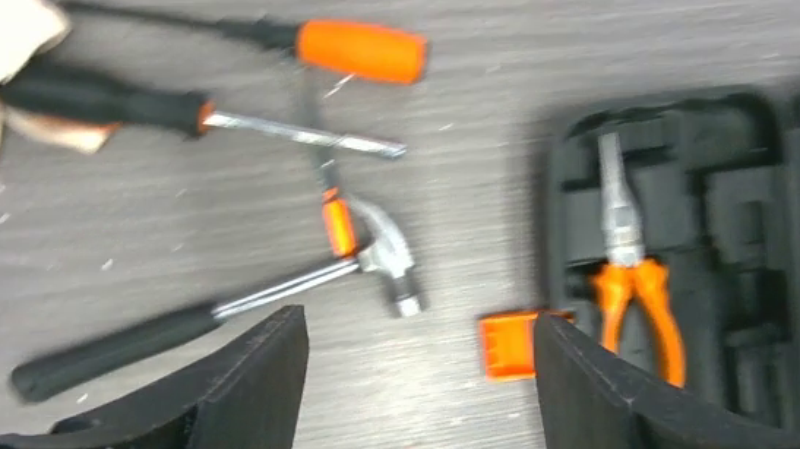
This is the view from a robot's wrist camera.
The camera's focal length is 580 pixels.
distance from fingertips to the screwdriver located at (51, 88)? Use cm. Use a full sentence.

Right now, the screwdriver located at (51, 88) is 22.9 centimeters from the gripper tips.

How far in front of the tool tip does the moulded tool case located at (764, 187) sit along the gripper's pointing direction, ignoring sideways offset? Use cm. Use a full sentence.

Along the tool axis, the moulded tool case sits beyond the tool tip by 15.4 centimeters.

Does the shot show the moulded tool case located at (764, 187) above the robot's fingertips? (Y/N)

Y.

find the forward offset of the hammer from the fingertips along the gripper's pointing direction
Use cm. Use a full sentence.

The gripper's remaining advance to be level with the hammer is 5.5 centimeters.

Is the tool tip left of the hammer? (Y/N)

N

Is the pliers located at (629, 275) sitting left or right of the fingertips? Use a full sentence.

Aligning the TCP with the pliers located at (629, 275) requires a shift to the right.

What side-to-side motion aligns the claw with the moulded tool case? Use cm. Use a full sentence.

Compared with the fingertips, the moulded tool case sits off to the side by 19.2 centimeters to the right.

